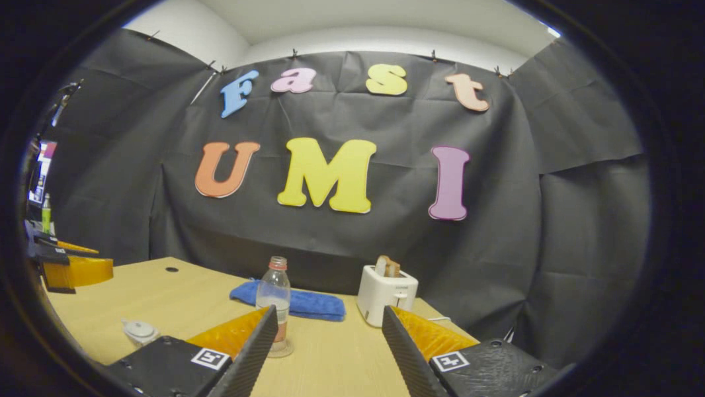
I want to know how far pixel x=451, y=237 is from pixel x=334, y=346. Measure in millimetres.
Approximately 572 mm.
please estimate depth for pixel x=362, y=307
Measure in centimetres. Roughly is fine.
Close to 59 cm.
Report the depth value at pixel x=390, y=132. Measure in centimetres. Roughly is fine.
It's about 83 cm away.
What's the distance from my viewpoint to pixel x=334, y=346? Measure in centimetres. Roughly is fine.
The camera is 36 cm from pixel x=334, y=346.
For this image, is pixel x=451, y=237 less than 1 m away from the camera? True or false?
True.
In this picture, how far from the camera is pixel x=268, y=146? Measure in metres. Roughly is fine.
Roughly 0.87 m.
